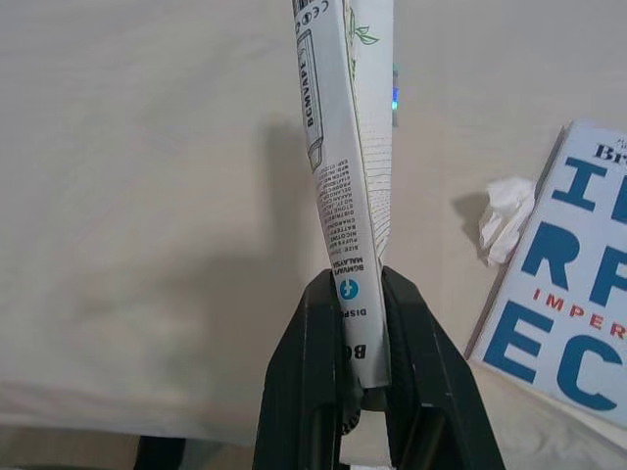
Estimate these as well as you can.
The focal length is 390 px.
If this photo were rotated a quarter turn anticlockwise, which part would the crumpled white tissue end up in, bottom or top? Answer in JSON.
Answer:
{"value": "top"}
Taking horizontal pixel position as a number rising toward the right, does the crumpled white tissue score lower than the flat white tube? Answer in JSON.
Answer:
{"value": "no"}
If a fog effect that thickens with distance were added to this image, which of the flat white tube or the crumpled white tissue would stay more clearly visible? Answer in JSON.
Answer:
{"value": "the flat white tube"}
